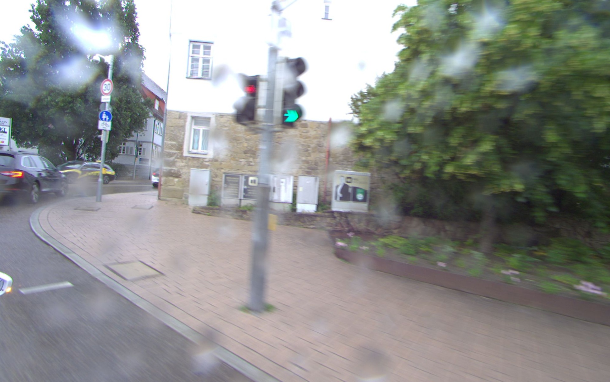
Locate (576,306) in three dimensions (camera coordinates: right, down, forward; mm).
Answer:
(3896, 1485, 4523)

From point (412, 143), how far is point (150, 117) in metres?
30.6

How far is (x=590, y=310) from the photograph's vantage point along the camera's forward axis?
4.47 meters

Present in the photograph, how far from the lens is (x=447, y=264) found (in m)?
6.01

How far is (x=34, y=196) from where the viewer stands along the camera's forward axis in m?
9.35

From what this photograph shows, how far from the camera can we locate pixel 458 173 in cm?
554

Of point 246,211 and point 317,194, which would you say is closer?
point 246,211

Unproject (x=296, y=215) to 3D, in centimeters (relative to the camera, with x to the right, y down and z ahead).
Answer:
(-35, 55, 1118)

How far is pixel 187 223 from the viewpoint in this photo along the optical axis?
898cm

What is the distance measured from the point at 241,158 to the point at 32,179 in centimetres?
675

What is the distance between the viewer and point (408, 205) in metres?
11.4

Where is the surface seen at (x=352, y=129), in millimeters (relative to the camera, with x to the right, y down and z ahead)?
(928, -1342, 6257)

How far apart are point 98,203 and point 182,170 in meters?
3.29

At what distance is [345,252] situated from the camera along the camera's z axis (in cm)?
662

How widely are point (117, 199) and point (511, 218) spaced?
14.8 meters

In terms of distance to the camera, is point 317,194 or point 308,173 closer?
point 317,194

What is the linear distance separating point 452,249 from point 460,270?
1.40m

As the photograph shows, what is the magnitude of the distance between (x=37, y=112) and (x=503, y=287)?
33.6m

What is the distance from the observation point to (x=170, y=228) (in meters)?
8.00

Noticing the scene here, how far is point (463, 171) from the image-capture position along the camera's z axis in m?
5.53

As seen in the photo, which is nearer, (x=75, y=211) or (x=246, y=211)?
(x=75, y=211)

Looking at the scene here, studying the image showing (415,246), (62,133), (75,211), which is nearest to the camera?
(415,246)

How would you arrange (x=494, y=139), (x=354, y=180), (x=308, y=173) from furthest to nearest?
(x=308, y=173), (x=354, y=180), (x=494, y=139)
